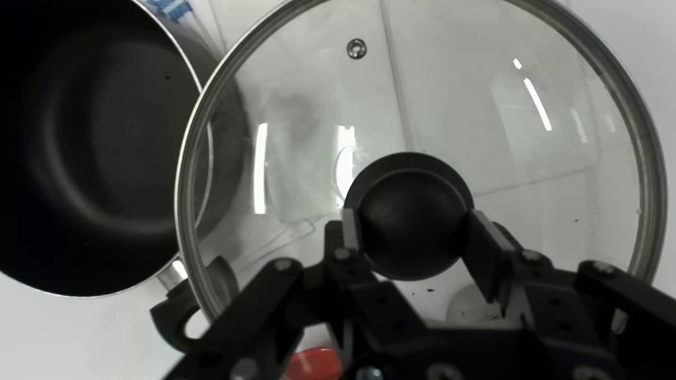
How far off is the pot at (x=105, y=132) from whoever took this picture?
0.399 m
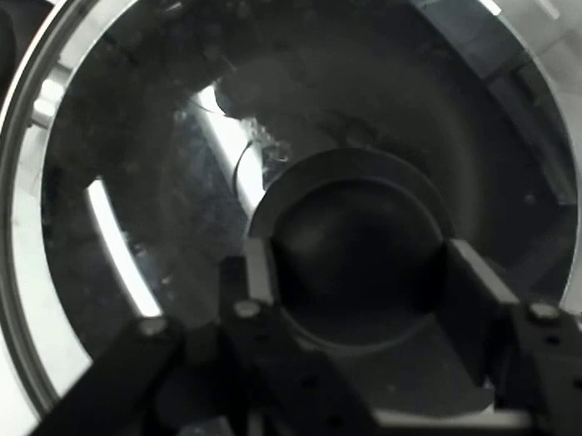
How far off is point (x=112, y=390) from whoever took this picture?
0.098 m
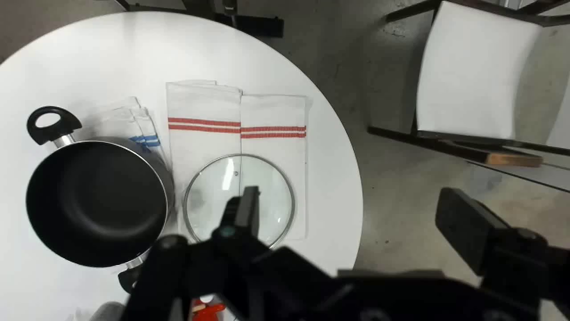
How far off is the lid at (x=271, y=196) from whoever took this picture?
0.740 m
